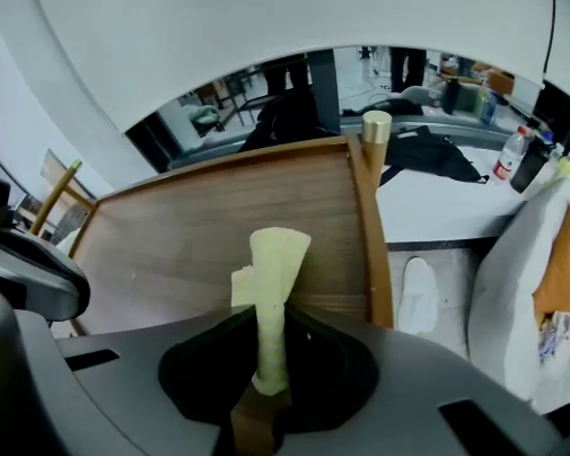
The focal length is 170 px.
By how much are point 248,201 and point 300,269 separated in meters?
0.09

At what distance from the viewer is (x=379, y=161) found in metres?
0.15

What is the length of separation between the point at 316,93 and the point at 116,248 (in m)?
0.63

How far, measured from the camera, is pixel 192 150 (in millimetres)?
904

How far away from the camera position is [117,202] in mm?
289

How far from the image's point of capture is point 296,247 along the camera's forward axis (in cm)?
12.0

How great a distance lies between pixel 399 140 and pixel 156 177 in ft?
2.29

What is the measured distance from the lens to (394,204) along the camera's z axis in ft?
1.89

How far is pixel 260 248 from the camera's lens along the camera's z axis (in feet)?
0.39

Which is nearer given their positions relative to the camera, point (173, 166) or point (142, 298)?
point (142, 298)

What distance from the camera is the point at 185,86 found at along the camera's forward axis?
1.283 feet

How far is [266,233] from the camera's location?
12.2cm

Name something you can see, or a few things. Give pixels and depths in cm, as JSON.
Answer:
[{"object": "cloth", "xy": [271, 273], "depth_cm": 10.3}]

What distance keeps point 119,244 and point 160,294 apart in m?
0.17

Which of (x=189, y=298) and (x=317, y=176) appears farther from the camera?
(x=317, y=176)

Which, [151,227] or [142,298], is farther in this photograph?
[151,227]

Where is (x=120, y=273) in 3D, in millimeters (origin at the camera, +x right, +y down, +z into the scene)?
(-229, 67, 176)

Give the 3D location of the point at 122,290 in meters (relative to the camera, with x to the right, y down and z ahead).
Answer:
(-0.207, 0.084, 0.159)
